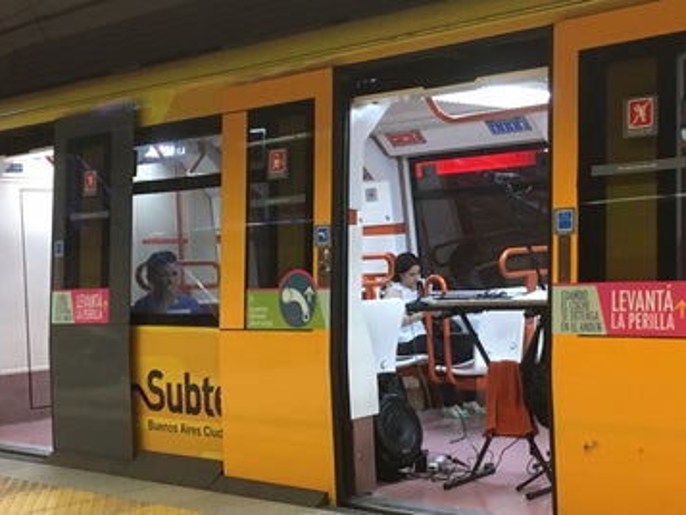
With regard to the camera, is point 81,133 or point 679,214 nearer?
point 679,214

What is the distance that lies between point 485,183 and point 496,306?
3.24 meters

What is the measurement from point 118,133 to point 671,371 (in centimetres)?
349

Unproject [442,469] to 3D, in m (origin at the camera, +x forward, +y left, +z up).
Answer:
(5.34, -0.55, -1.17)

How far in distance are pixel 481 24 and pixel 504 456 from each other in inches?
109

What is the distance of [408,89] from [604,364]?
5.27ft

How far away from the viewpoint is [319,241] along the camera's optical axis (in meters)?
4.53

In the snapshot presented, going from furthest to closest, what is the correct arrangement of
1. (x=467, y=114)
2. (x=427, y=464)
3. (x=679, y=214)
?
(x=467, y=114), (x=427, y=464), (x=679, y=214)

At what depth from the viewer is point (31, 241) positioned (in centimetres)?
812

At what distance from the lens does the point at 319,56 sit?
463 centimetres

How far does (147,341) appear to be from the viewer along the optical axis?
215 inches

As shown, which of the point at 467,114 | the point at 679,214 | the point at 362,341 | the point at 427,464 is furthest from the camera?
the point at 467,114

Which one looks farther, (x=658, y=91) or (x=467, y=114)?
(x=467, y=114)

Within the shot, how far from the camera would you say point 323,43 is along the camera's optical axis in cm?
464

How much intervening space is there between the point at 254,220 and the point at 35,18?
5194 millimetres

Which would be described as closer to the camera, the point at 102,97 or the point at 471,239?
the point at 102,97

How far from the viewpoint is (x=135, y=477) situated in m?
5.45

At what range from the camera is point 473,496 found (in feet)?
15.5

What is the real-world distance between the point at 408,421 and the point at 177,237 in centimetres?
164

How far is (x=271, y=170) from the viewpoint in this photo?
4.80 meters

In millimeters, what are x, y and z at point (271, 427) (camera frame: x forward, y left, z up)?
(4748, 335, -816)

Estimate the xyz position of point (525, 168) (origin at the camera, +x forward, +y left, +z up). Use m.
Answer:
(7.86, -1.49, 0.73)

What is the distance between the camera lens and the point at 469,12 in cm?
401
